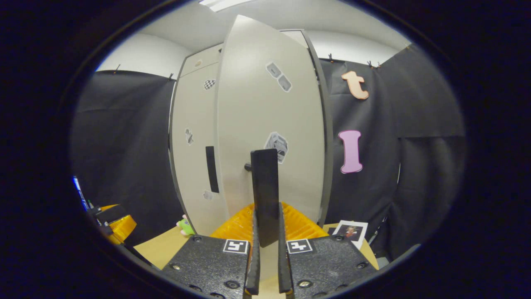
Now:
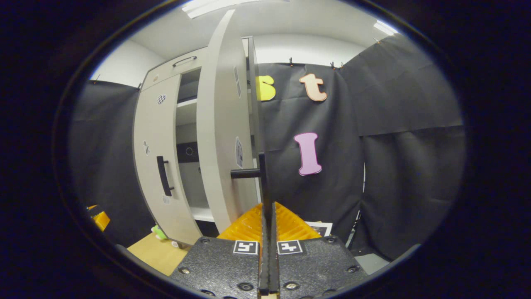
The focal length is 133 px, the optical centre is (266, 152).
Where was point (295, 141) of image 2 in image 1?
[340, 138]
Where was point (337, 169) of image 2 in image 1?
[375, 169]
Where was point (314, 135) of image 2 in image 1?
[358, 133]
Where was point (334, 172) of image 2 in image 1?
[372, 172]
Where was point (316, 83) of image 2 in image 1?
[357, 81]
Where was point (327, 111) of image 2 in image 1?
[370, 110]
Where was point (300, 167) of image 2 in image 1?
[342, 165]
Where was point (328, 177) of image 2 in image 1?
[366, 177]
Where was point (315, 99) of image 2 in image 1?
[358, 97]
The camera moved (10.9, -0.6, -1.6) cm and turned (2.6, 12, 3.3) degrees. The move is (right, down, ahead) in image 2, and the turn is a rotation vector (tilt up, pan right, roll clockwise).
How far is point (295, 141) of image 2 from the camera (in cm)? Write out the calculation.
Match in image 1: (340, 138)
Lens distortion: too large to triangulate
Depth: about 87.1 cm
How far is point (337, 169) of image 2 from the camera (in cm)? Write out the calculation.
Match in image 1: (375, 169)
Lens distortion: too large to triangulate
Depth: about 86.4 cm
